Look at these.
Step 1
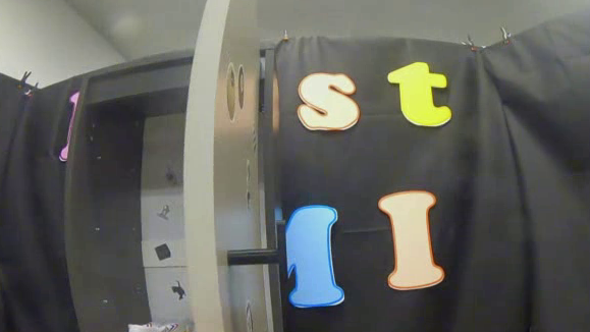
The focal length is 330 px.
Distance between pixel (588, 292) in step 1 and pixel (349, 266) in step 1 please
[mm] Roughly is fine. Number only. 627
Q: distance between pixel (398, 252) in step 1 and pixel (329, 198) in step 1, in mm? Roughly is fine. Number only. 253
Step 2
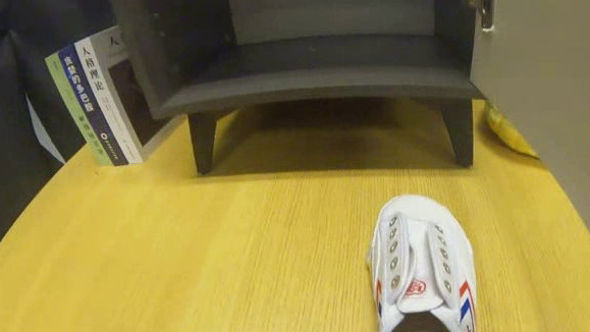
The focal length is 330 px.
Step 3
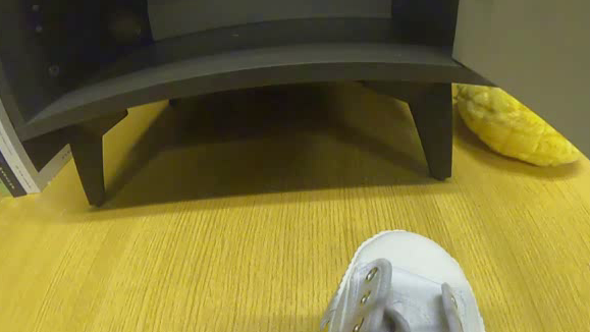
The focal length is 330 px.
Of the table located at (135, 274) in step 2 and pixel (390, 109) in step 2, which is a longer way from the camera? pixel (390, 109) in step 2
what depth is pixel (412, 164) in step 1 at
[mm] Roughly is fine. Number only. 912
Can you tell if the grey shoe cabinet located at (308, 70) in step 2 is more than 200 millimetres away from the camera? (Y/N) Y
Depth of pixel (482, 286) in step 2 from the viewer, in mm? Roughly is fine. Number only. 231
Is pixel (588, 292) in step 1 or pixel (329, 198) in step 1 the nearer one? pixel (588, 292) in step 1
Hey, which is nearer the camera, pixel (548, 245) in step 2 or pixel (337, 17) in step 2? pixel (548, 245) in step 2
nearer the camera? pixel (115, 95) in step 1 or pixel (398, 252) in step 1 pixel (115, 95) in step 1
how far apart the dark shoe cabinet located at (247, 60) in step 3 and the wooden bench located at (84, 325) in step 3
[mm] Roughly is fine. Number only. 241
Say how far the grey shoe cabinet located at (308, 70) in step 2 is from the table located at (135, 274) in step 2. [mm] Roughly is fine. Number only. 312
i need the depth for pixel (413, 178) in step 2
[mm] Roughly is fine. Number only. 359
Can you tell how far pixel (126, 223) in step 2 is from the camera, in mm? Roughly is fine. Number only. 381
